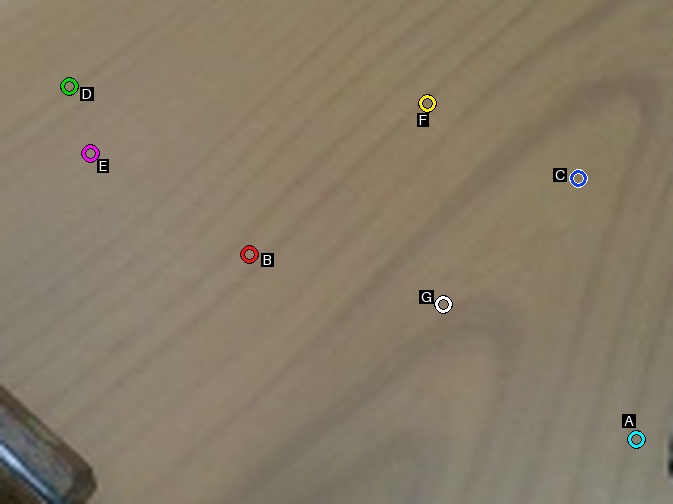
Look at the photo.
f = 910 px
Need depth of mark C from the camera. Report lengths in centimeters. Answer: 23
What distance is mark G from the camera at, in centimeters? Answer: 19
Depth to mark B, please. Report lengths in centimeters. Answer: 18
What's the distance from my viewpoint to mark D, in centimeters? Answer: 20
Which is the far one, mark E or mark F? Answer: mark F
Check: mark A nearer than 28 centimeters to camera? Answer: Yes.
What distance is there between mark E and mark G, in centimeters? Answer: 8
